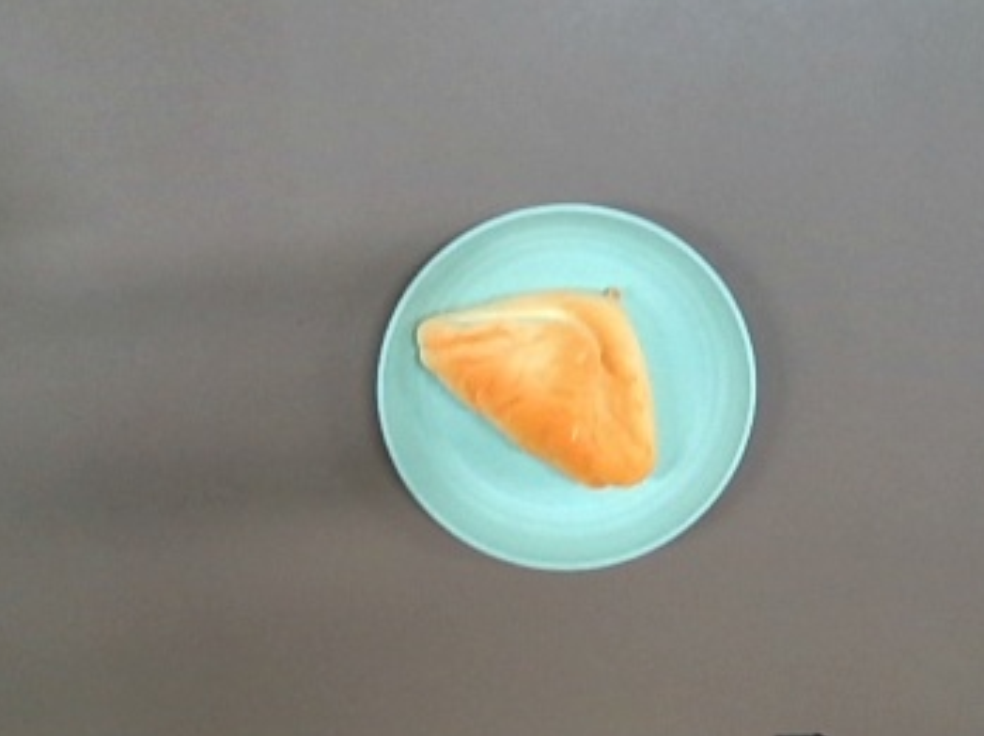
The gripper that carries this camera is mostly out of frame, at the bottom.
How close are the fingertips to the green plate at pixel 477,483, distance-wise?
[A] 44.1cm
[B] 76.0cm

[A]

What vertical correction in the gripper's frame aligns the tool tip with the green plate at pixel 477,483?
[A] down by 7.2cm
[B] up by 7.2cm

[A]

